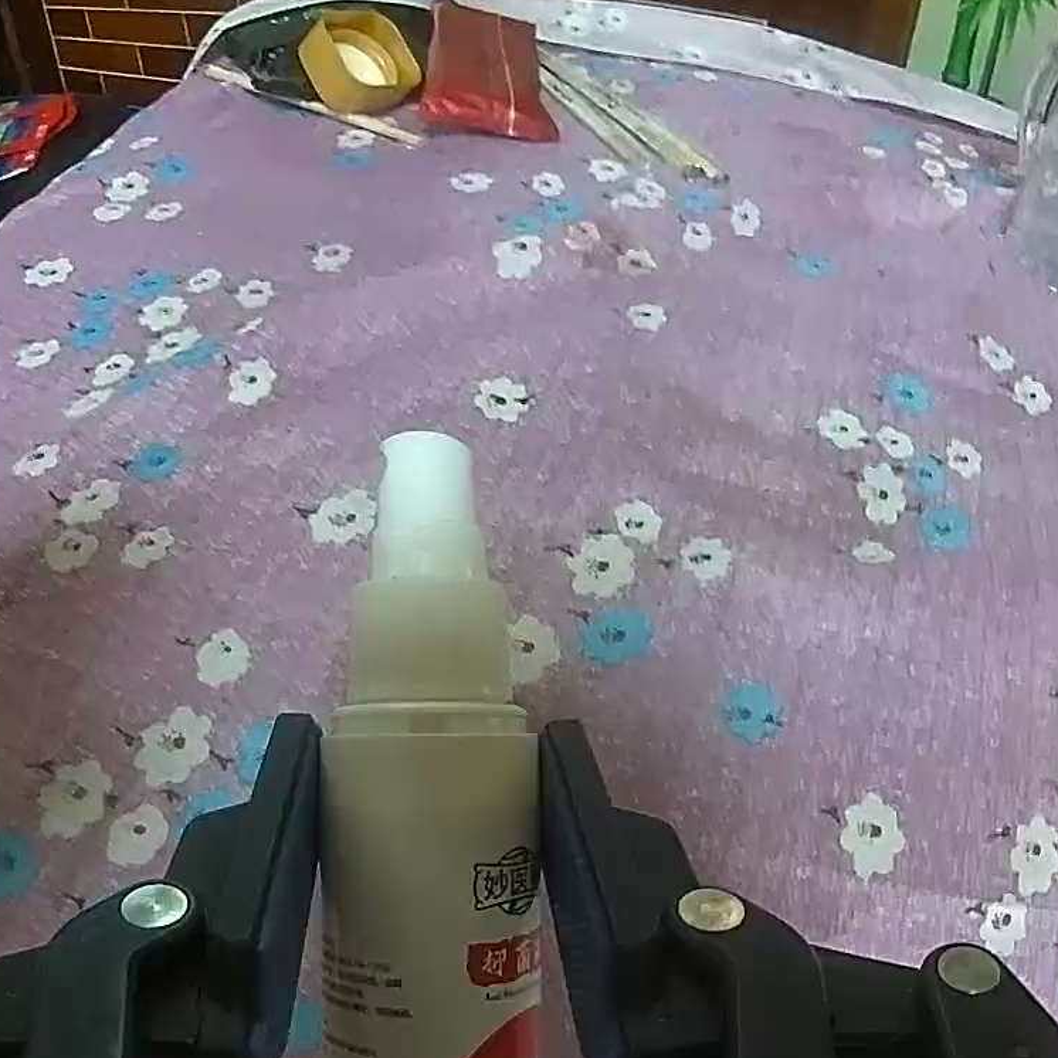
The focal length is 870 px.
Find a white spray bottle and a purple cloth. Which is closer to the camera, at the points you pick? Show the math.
White spray bottle: at (433, 813), depth ~ 10.1 cm
Purple cloth: at (862, 529), depth ~ 30.2 cm
Compare the depths: 10.1 < 30.2
Closer to the camera: white spray bottle
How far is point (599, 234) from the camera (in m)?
0.41
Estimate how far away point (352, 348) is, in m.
0.37
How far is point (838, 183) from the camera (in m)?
0.46
